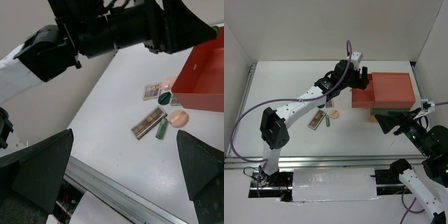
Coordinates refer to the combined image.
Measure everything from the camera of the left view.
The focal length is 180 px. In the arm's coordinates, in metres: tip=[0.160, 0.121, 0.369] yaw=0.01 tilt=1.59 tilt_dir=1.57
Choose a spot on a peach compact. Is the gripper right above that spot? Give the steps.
Peach compact: at (178, 118)
Where the gripper would land: (222, 216)
Error right in the image: about -0.041 m
Error up in the image: about 0.268 m
Image right, in the arm's axes = (cos(yaw), sin(yaw)) = (cos(0.01), sin(0.01)) = (1.000, 0.010)
Image up, in the arm's axes = (-sin(yaw), cos(yaw)) = (-0.010, 1.000)
Move = error right * image right + error up * image up = -0.041 * (1.000, 0.010) + 0.268 * (-0.010, 1.000) = (-0.044, 0.268) m
Target = tip + move = (0.160, 0.121) + (-0.044, 0.268) = (0.116, 0.389) m
Length of the move = sqrt((-0.044)^2 + 0.268^2) = 0.272 m
Lined up (within 0.02 m)? 0.272 >= 0.02, so no
